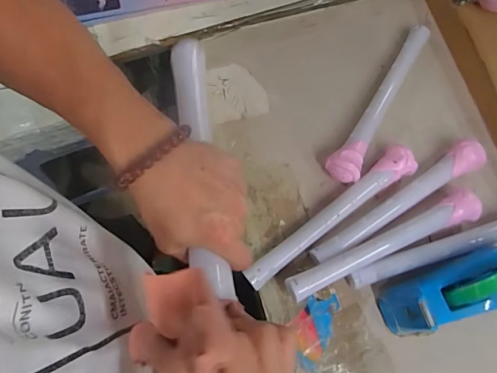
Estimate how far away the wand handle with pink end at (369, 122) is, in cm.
63.3
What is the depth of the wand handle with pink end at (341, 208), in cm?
58.2
